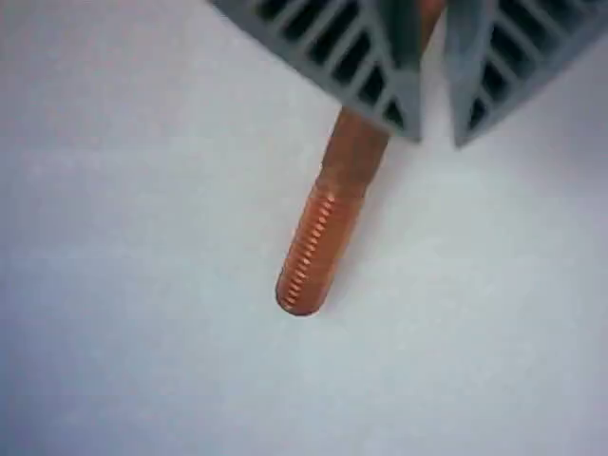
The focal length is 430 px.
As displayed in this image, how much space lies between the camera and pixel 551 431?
0.16 meters

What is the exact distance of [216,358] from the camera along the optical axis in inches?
6.01

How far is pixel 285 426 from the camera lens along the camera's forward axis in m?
0.15

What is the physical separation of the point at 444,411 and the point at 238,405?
0.240 feet

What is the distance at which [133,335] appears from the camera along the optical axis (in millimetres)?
152

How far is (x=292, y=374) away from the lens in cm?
15.4

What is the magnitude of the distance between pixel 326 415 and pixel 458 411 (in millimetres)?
48

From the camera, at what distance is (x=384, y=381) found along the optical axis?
0.16 metres

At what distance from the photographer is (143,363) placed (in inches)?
5.90

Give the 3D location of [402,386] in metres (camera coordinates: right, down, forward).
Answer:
(0.039, 0.059, 0.156)

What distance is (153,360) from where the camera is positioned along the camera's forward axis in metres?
0.15

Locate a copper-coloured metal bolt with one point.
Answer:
(318,247)

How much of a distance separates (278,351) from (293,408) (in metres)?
0.02

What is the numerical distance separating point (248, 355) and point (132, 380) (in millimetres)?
40

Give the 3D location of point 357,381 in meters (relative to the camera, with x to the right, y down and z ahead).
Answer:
(0.023, 0.057, 0.155)
